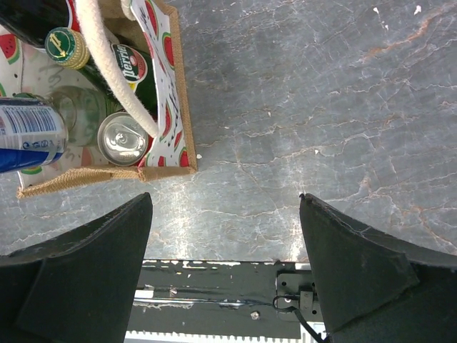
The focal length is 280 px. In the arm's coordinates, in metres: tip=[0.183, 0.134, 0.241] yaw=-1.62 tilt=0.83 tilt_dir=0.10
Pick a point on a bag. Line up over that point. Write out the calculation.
Bag: at (172, 151)
Going straight down, the gripper lands at: (253, 172)
Error right in the picture ≈ -0.089 m
Error up in the picture ≈ 0.029 m
Picture right, in the arm's axes = (cos(yaw), sin(yaw)) = (cos(-1.62), sin(-1.62)) = (-0.049, -0.999)
Picture up, in the arm's axes = (-sin(yaw), cos(yaw)) = (0.999, -0.049)
Move = error right * picture right + error up * picture up = -0.089 * (-0.049, -0.999) + 0.029 * (0.999, -0.049) = (0.033, 0.087) m
Target = tip + move = (0.183, 0.134) + (0.033, 0.087) = (0.216, 0.221) m
Distance to move = sqrt(0.033^2 + 0.087^2) = 0.093 m
Lined up before moving (within 0.02 m)? 0.093 >= 0.02, so no
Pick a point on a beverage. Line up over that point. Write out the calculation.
Beverage: at (33, 135)
Going straight down, the gripper lands at: (253, 172)
Error right in the picture ≈ -0.151 m
Error up in the picture ≈ 0.041 m
Picture right, in the arm's axes = (cos(yaw), sin(yaw)) = (cos(-1.62), sin(-1.62)) = (-0.049, -0.999)
Picture up, in the arm's axes = (-sin(yaw), cos(yaw)) = (0.999, -0.049)
Move = error right * picture right + error up * picture up = -0.151 * (-0.049, -0.999) + 0.041 * (0.999, -0.049) = (0.048, 0.149) m
Target = tip + move = (0.183, 0.134) + (0.048, 0.149) = (0.231, 0.283) m
Distance to move = sqrt(0.048^2 + 0.149^2) = 0.157 m
Lined up before moving (within 0.02 m)? 0.157 >= 0.02, so no
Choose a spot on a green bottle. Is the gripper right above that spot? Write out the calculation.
Green bottle: at (66, 46)
Going straight down, the gripper lands at: (253, 172)
Error right in the picture ≈ -0.122 m
Error up in the picture ≈ 0.104 m
Picture right, in the arm's axes = (cos(yaw), sin(yaw)) = (cos(-1.62), sin(-1.62)) = (-0.049, -0.999)
Picture up, in the arm's axes = (-sin(yaw), cos(yaw)) = (0.999, -0.049)
Move = error right * picture right + error up * picture up = -0.122 * (-0.049, -0.999) + 0.104 * (0.999, -0.049) = (0.110, 0.117) m
Target = tip + move = (0.183, 0.134) + (0.110, 0.117) = (0.293, 0.251) m
Distance to move = sqrt(0.110^2 + 0.117^2) = 0.161 m
Lined up (within 0.02 m)? 0.161 >= 0.02, so no
